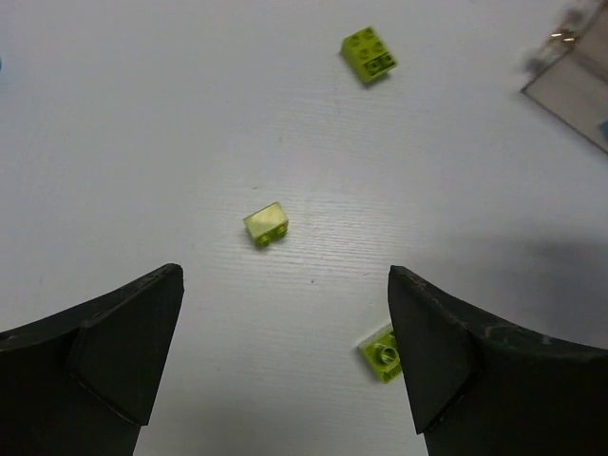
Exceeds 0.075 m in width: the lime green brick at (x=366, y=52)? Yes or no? no
